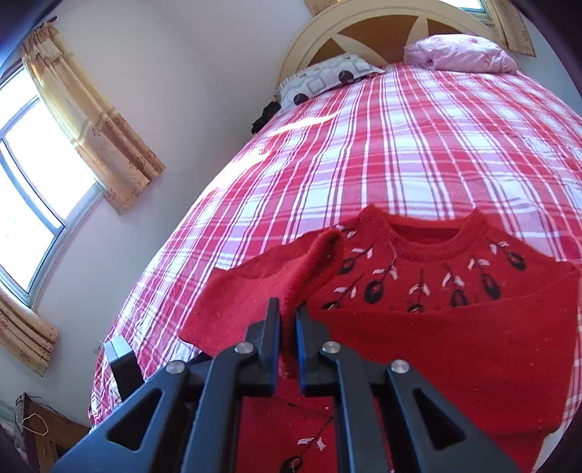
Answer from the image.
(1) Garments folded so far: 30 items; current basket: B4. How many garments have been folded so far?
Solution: So far, 30 items have been folded.
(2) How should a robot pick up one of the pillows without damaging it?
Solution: It should pinch the pillow gently by an edge or corner and lift it slowly so the fabric doesn't snag.
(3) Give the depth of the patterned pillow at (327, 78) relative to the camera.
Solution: 88.6 centimeters
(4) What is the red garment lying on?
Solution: The red garment is lying on a bed with a red-and-white plaid cover.
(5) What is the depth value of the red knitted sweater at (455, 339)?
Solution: 14.3 centimeters
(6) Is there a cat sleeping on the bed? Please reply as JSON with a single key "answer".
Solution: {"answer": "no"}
